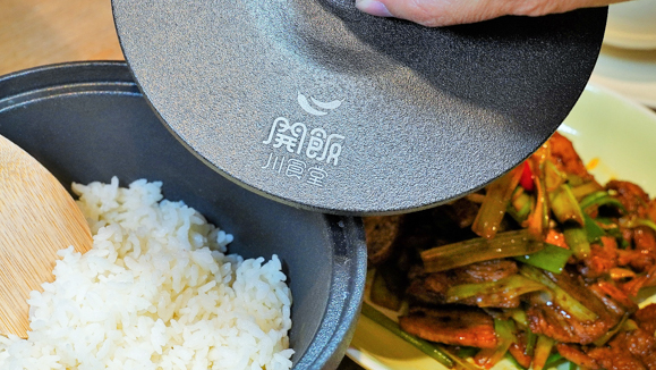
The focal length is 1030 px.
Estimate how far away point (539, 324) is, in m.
0.428
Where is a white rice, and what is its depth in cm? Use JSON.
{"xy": [121, 335], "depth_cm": 38.1}
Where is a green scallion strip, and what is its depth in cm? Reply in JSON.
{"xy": [479, 250], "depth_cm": 43.9}
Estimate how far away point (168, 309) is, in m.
0.396
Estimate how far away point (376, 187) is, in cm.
33.3
